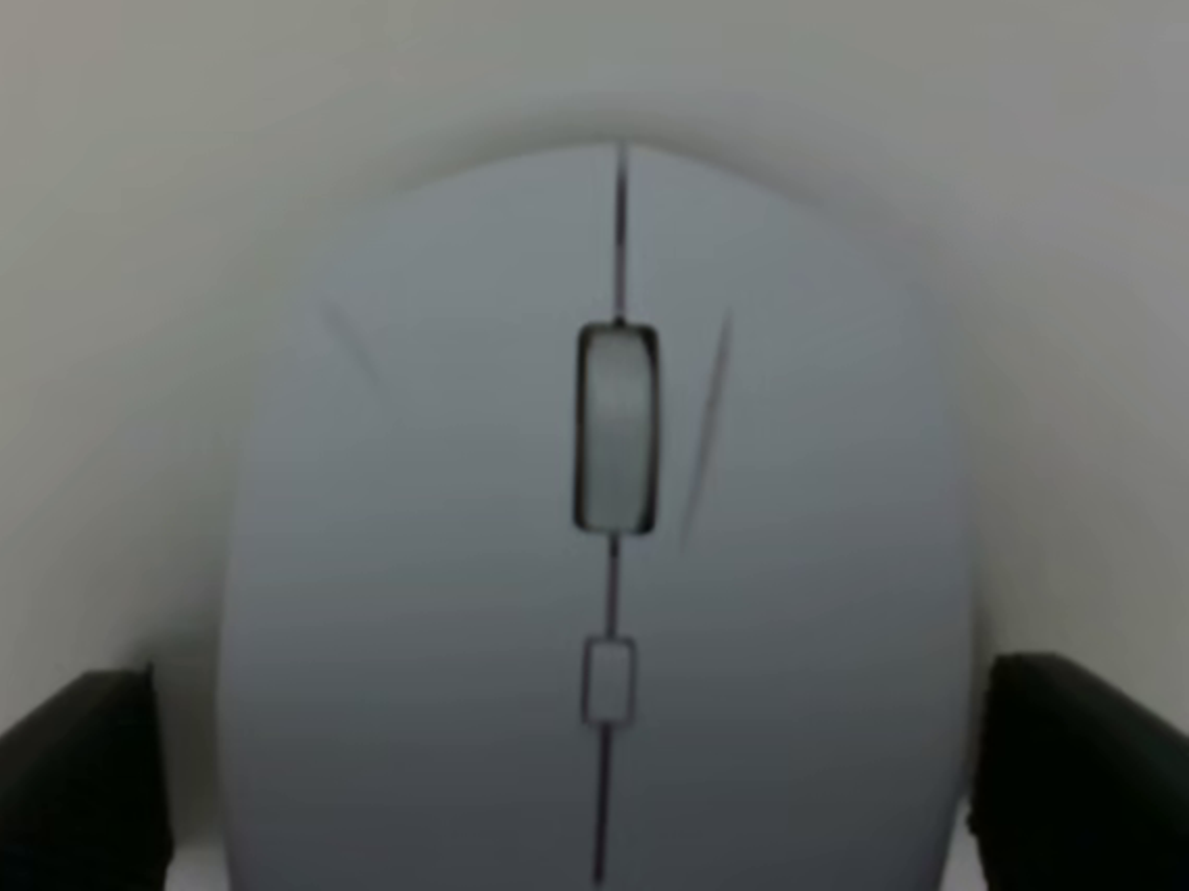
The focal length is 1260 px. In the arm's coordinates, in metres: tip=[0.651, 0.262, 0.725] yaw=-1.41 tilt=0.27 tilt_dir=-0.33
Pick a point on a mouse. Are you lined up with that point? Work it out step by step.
Mouse: pixel (605, 518)
Spot straight below the gripper: (568, 706)
Error right in the picture ≈ -0.001 m
Error up in the picture ≈ 0.024 m
Picture right, in the arm's axes = (cos(yaw), sin(yaw)) = (cos(-1.41), sin(-1.41)) = (0.160, -0.987)
Picture up, in the arm's axes = (-sin(yaw), cos(yaw)) = (0.987, 0.160)
Move = error right × picture right + error up × picture up = -0.001 × (0.160, -0.987) + 0.024 × (0.987, 0.160) = (0.024, 0.005) m
Goal = tip + move = (0.651, 0.262) + (0.024, 0.005) = (0.675, 0.267) m
Length of the move = √(0.024² + 0.005²) = 0.025 m
Lined up (within 0.02 m)? 0.025 ≥ 0.02, so no
